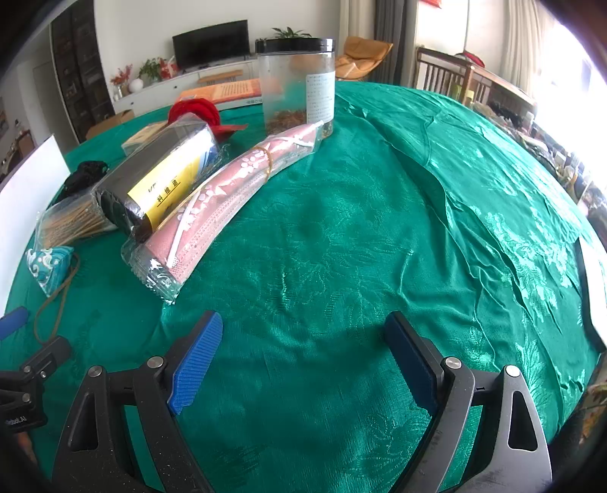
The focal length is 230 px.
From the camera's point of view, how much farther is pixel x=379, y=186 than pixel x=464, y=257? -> 4.8 centimetres.
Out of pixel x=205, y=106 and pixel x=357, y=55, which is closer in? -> Pixel x=205, y=106.
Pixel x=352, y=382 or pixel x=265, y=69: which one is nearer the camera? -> Pixel x=352, y=382.
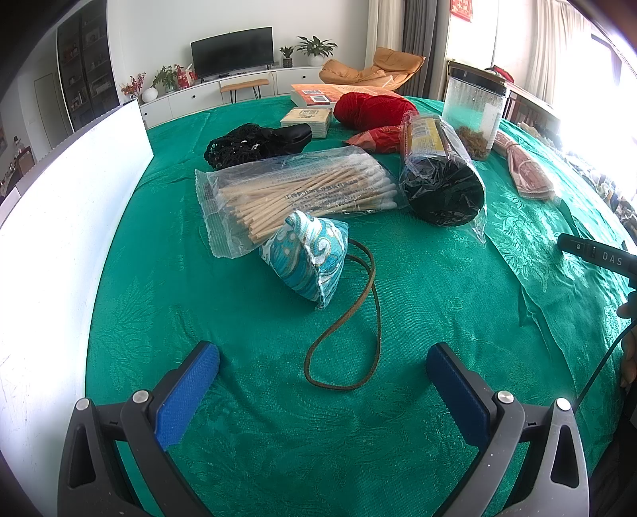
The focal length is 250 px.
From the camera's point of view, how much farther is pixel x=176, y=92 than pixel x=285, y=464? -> 158.2 centimetres.
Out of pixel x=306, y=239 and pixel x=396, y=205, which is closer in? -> Pixel x=306, y=239.
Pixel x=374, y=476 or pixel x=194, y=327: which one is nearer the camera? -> Pixel x=374, y=476.
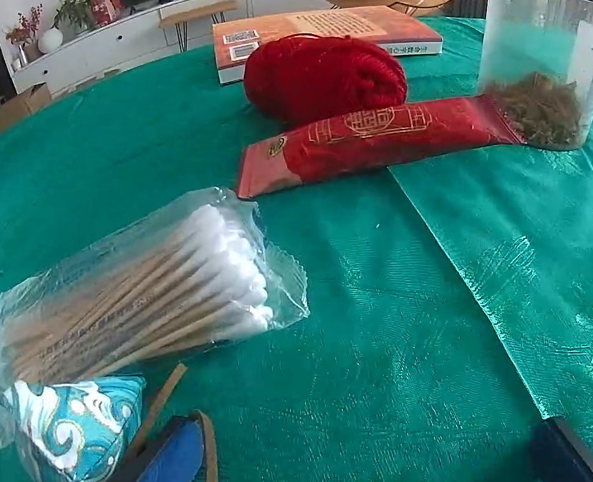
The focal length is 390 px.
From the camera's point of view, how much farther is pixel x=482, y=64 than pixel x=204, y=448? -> 10.8 centimetres.
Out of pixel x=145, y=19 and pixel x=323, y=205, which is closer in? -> Pixel x=323, y=205.
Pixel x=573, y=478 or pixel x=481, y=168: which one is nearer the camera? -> Pixel x=573, y=478.
